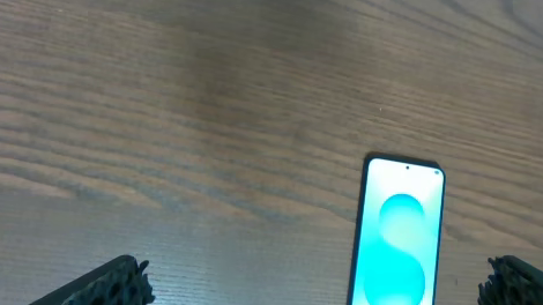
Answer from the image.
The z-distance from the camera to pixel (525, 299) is 7 cm.
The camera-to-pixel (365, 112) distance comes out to 32 cm.
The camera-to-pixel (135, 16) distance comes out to 30 cm.
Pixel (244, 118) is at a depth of 30 cm.
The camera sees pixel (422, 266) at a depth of 30 cm.
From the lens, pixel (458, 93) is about 34 cm away.
